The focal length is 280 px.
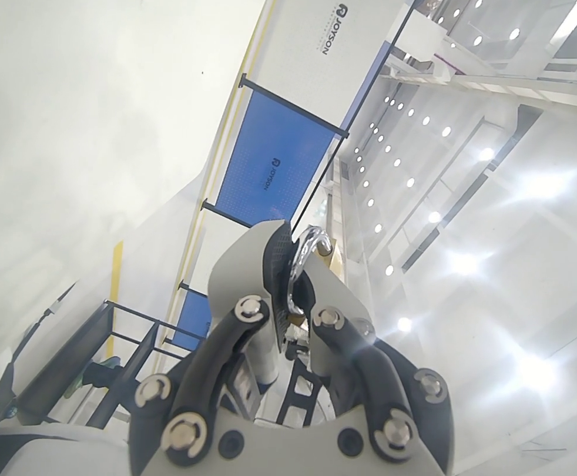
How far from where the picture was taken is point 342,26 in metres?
2.41

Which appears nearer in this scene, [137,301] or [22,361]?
[22,361]

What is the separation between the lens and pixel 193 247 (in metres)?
4.08

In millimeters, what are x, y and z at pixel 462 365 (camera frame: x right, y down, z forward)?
(3237, 2361, 4867)

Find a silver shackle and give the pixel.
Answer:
(304, 252)

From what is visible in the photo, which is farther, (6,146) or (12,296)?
(12,296)

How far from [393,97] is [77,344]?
36.474ft

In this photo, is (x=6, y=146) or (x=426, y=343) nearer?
(x=6, y=146)

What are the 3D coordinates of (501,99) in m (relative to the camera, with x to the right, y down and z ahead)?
(4.827, -3.157, 6.044)

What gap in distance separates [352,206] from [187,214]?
25.671ft

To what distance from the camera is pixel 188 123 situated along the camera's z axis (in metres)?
0.44

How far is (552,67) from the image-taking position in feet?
16.02

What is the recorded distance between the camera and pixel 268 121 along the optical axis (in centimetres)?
296.7

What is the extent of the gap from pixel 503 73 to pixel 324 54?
5914mm

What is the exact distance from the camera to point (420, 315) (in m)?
6.06

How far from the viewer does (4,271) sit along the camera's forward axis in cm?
20.9

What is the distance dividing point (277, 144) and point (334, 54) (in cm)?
99.6

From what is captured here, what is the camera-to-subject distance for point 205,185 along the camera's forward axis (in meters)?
3.52
